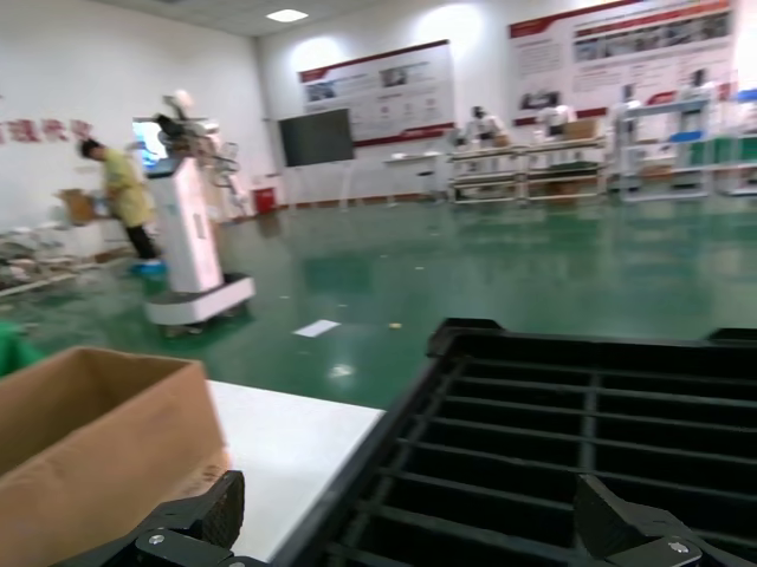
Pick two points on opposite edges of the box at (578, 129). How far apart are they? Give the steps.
Actual size ≈ 35.8 cm
Endpoints: (564, 129), (596, 129)
Size in pixels = 596 − 564 = 32 px
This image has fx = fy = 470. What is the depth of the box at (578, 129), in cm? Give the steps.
Depth = focal length × actual size ÷ size in pixels = 470 × 35.8 ÷ 32 = 525.8 cm
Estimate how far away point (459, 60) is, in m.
6.39
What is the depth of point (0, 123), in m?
4.89
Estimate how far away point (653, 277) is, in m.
3.09
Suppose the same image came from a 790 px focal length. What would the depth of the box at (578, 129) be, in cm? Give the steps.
Depth = focal length × actual size ÷ size in pixels = 790 × 35.8 ÷ 32 = 883.8 cm
